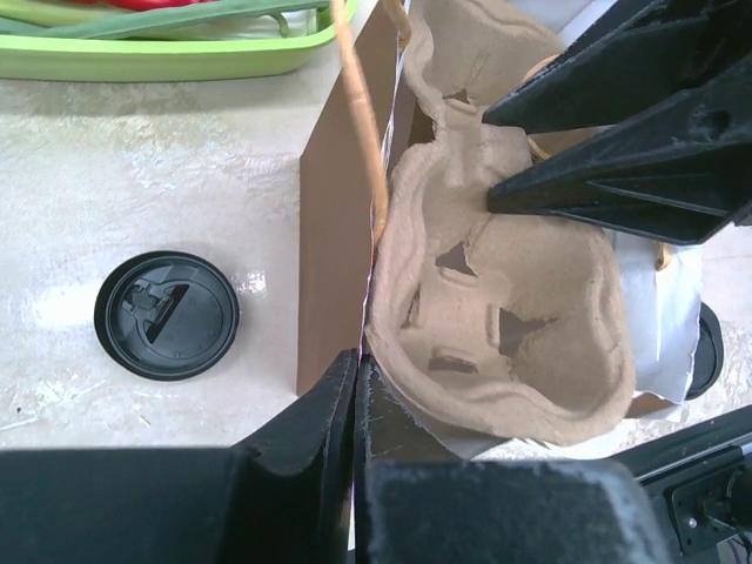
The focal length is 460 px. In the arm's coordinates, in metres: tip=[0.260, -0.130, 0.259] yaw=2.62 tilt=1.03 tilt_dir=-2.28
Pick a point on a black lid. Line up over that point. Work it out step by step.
Black lid: at (166, 310)
Where the gripper would land: (281, 359)
Gap right in the picture ≈ -0.088 m
Gap up in the picture ≈ 0.035 m
Picture right, in the arm's axes = (cos(yaw), sin(yaw)) = (cos(2.62), sin(2.62)) = (-0.867, 0.498)
Picture up, in the arm's axes = (-sin(yaw), cos(yaw)) = (-0.498, -0.867)
Move = gap right × picture right + gap up × picture up = -0.088 × (-0.867, 0.498) + 0.035 × (-0.498, -0.867) = (0.059, -0.074) m
Target = tip + move = (0.260, -0.130) + (0.059, -0.074) = (0.319, -0.204) m
Length of the move = √(0.059² + (-0.074)²) = 0.095 m
Lined up already (within 0.02 m)? 0.095 ≥ 0.02, so no
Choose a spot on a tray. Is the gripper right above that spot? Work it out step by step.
Tray: at (27, 58)
Where the gripper would land: (281, 359)
Gap right in the picture ≈ -0.178 m
Gap up in the picture ≈ 0.195 m
Picture right, in the arm's axes = (cos(yaw), sin(yaw)) = (cos(2.62), sin(2.62)) = (-0.867, 0.498)
Picture up, in the arm's axes = (-sin(yaw), cos(yaw)) = (-0.498, -0.867)
Move = gap right × picture right + gap up × picture up = -0.178 × (-0.867, 0.498) + 0.195 × (-0.498, -0.867) = (0.057, -0.258) m
Target = tip + move = (0.260, -0.130) + (0.057, -0.258) = (0.317, -0.388) m
Length of the move = √(0.057² + (-0.258)²) = 0.264 m
Lined up (within 0.02 m)? 0.264 ≥ 0.02, so no
